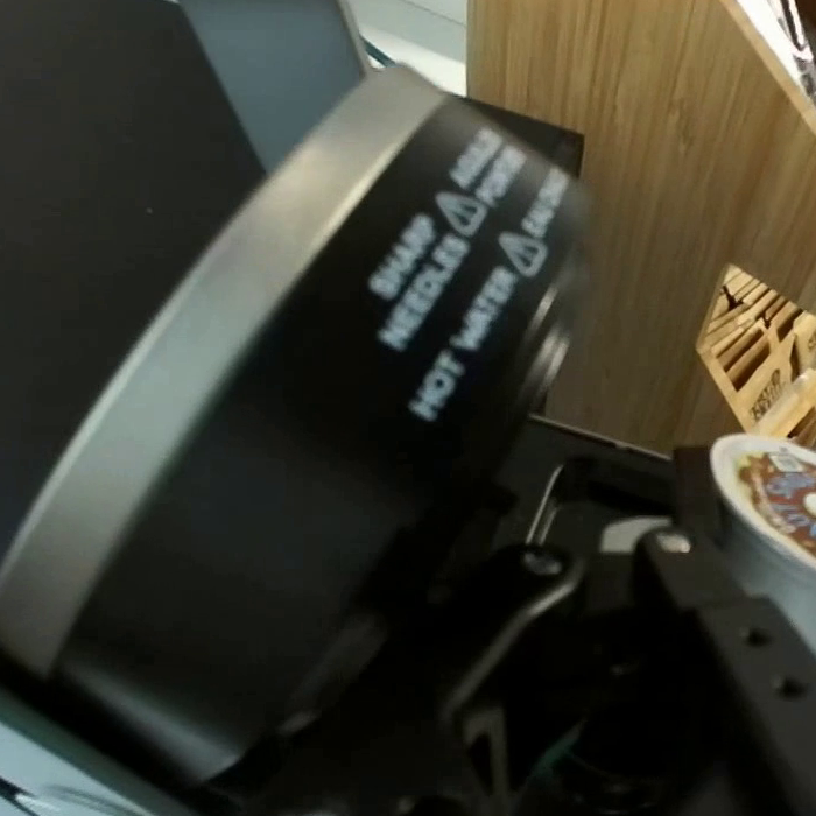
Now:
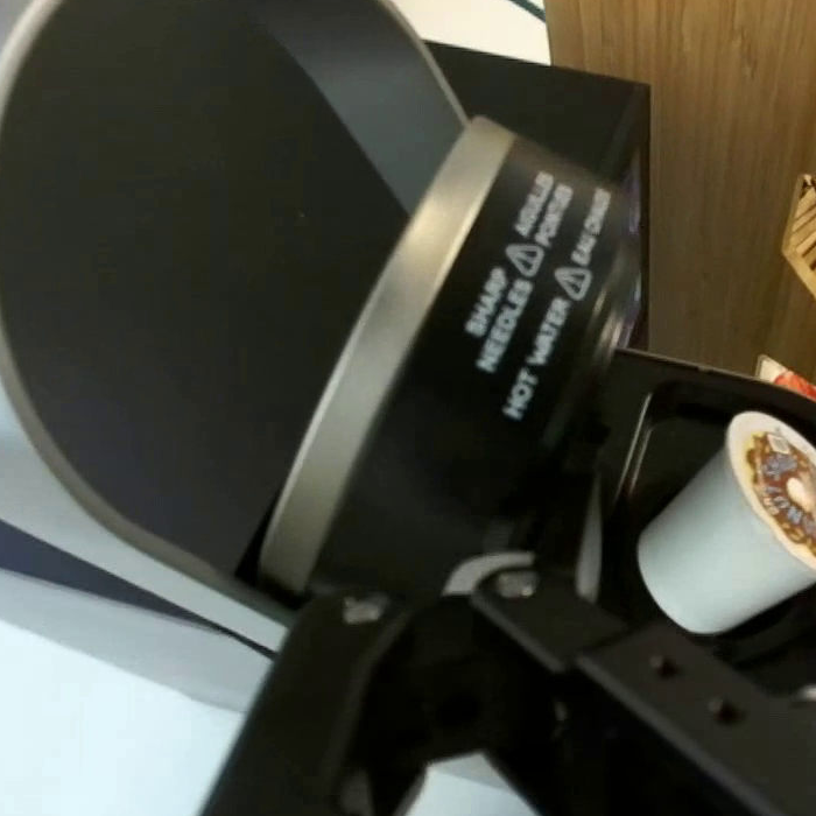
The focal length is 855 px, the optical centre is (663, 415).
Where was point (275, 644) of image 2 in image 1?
[0, 758]
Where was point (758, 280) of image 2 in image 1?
[666, 378]
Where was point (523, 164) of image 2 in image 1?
[461, 120]
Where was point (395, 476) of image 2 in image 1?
[230, 488]
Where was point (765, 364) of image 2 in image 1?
hidden
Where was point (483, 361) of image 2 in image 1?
[388, 333]
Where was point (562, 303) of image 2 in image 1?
[506, 276]
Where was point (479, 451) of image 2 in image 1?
[365, 463]
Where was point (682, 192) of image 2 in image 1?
[594, 277]
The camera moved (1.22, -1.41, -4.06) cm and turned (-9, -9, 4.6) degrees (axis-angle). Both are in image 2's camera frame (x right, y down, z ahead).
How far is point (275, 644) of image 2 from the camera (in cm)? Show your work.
Same point in image 1: (0, 758)
Lens distortion: small
With the camera's turn undone = (0, 758) rotated by (9, 9, -4.6) degrees = (238, 625)
Disparity in x = 238 − 275 = -37 px
Pixels from centre = 238 − 663 = -425 px
Depth = (focal length × move right − pixels from centre × move ahead) / disparity = (855 × 1.22 − (-425) × (-4.06)) / (-37) = (1043.1 − 1725.5) / (-37) = -682.4 / (-37) = 18.4 cm
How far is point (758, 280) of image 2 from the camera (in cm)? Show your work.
Same point in image 1: (666, 378)
Lens distortion: small
With the camera's turn undone = (666, 378) rotated by (9, 9, -4.6) degrees = (794, 234)
Disparity in y = 234 − 280 = -46 px
Pixels from centre = 234 − 415 = -181 px
Depth = (focal length × move down − pixels from centre × move ahead) / disparity = (855 × (-1.41) − (-181) × (-4.06)) / (-46) = (-1205.55 − 734.86) / (-46) = -1940.41 / (-46) = 42.2 cm
